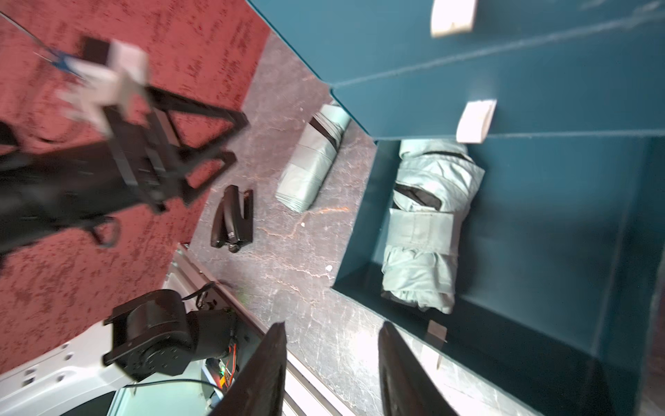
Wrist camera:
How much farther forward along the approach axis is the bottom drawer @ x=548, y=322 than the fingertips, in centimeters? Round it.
roughly 6 cm
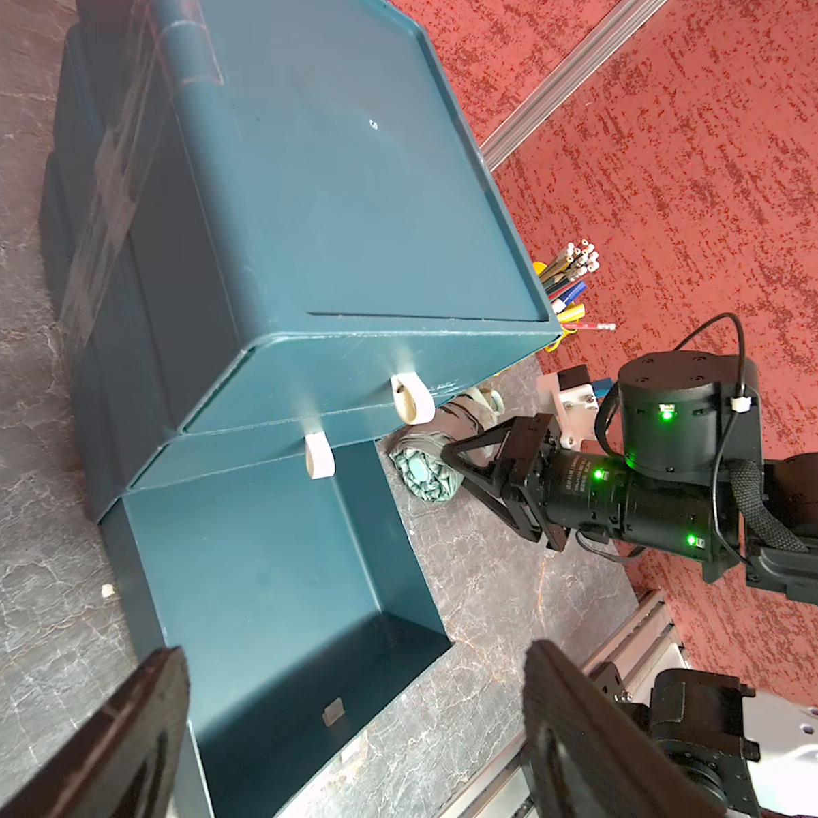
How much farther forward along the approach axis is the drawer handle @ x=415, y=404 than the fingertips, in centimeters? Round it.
roughly 12 cm
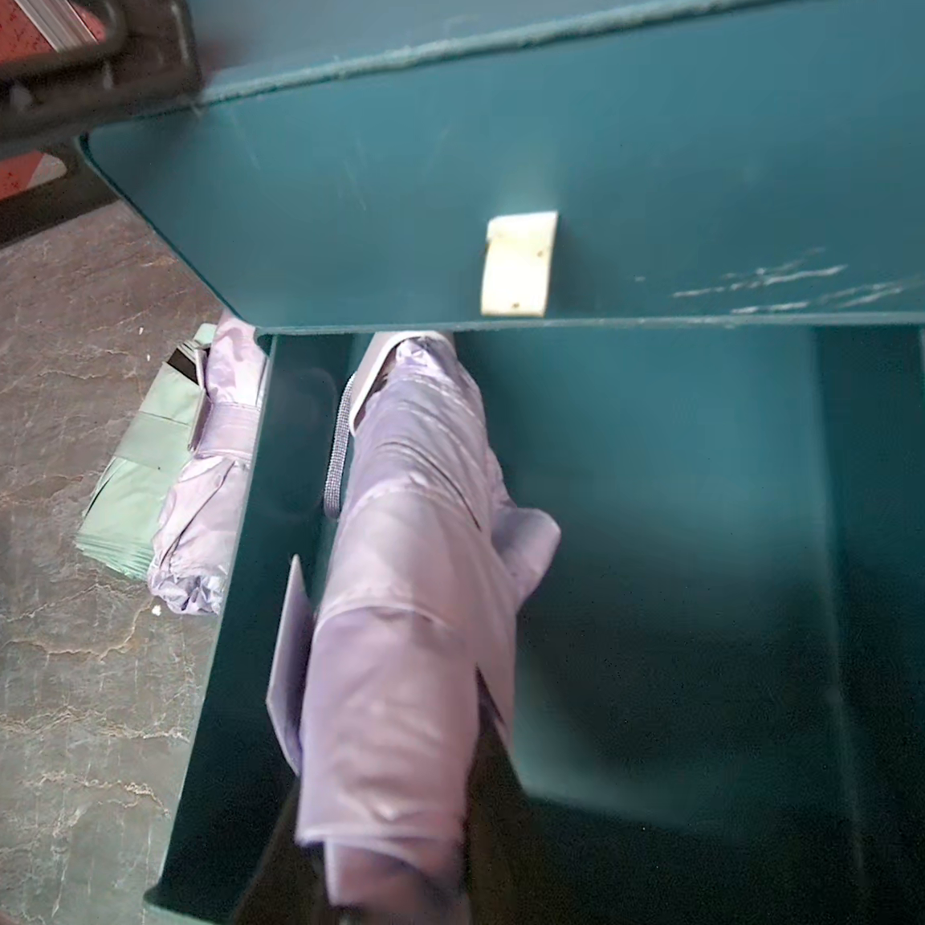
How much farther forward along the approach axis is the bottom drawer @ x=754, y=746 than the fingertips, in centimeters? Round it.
roughly 4 cm
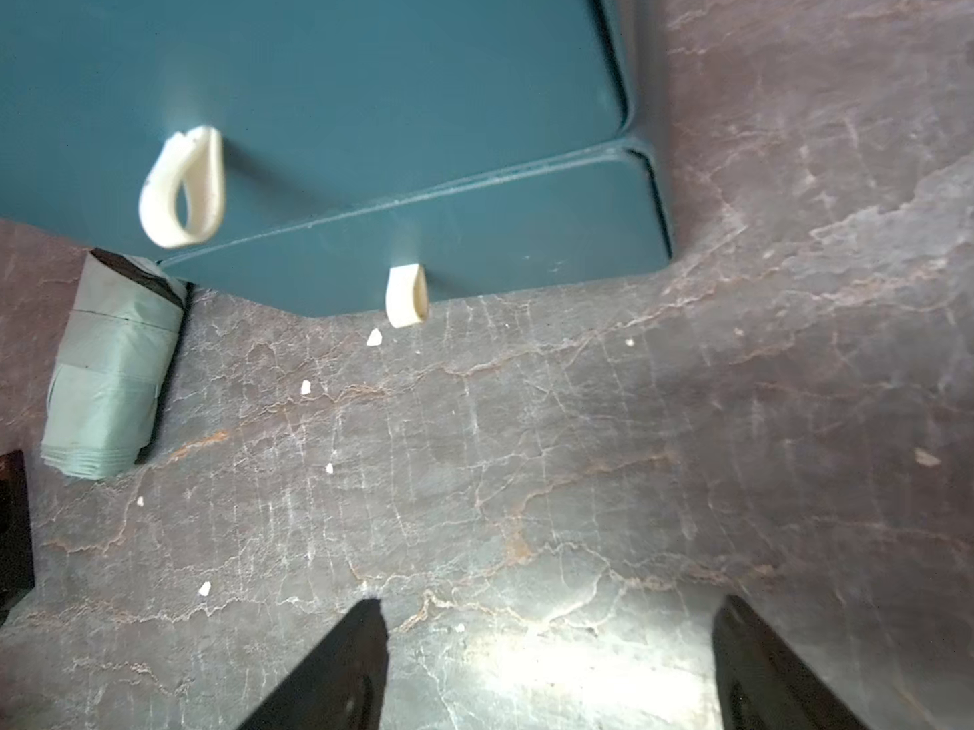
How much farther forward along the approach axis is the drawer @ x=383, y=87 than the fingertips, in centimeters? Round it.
roughly 4 cm
